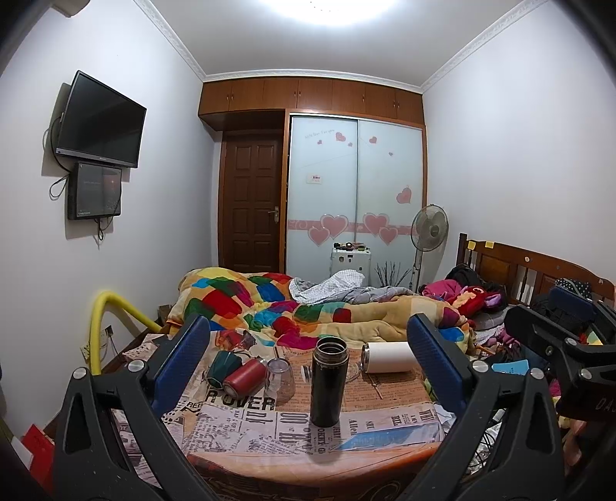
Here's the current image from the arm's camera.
**Question:** What is the true 3D distance from the black flask at (328,382) to the spot at pixel (503,219)? In meters, please.
**Answer:** 1.59 m

**Question:** How far is the white cup at (389,357) from me, looking through this camera? In meters, please.
**Answer:** 0.53 m

**Question:** Let me know the depth of the small table at (393,420). In meters, please.
**Answer:** 0.39 m

**Question:** Compare the depth of the colourful quilt at (270,301) and the black flask at (328,382). Which is farther?
**Answer:** The colourful quilt

**Question:** From this vantage point, how far off is the green cup at (223,364)? In meters, please.
**Answer:** 0.50 m

**Question:** Next, the distance between the small table at (393,420) and the green cup at (223,364). In meters, please.
**Answer:** 0.41 m

